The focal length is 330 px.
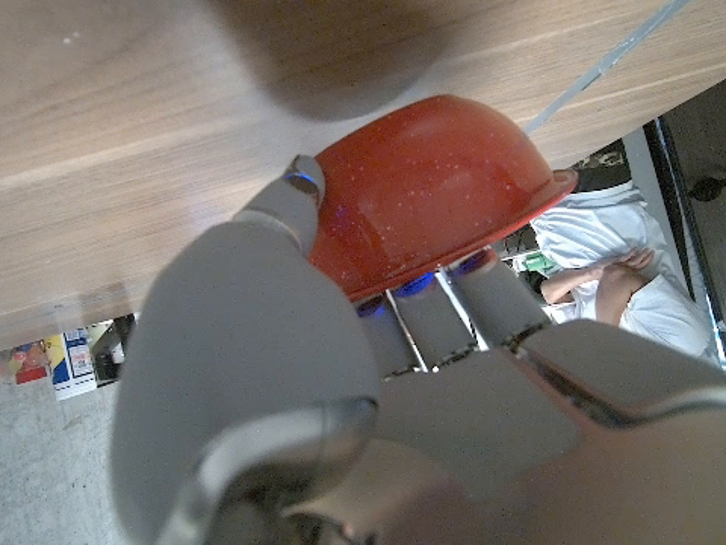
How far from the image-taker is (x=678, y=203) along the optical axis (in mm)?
1676

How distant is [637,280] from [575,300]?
1.049ft

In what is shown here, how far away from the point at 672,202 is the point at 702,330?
29.33 inches

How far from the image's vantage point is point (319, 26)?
137 mm

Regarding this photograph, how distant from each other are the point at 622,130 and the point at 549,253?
1165mm

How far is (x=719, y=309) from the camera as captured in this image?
164.7cm

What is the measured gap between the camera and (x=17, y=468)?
92.7 cm

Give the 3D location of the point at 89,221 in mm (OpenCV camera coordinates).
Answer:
(-202, -34, 232)

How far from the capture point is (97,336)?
1.004 m

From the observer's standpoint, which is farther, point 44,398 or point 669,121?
point 669,121

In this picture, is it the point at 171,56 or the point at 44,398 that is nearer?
the point at 171,56

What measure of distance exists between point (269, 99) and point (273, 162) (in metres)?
0.069

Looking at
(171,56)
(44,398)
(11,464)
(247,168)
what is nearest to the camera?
(171,56)

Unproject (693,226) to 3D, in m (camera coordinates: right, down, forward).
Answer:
(1.467, -0.184, 1.646)

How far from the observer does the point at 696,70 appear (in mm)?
328

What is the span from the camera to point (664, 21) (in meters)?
0.225

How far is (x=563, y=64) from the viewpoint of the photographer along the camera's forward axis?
236 millimetres

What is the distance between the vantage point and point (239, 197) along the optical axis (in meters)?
0.276

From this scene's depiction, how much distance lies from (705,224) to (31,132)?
2190mm

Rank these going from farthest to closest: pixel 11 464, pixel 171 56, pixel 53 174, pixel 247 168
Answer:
pixel 11 464, pixel 247 168, pixel 53 174, pixel 171 56

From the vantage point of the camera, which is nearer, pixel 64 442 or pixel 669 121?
pixel 64 442

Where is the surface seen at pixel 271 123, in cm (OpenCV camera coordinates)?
(-5.3, -7.7, 19.0)

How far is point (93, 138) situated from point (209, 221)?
0.159 m
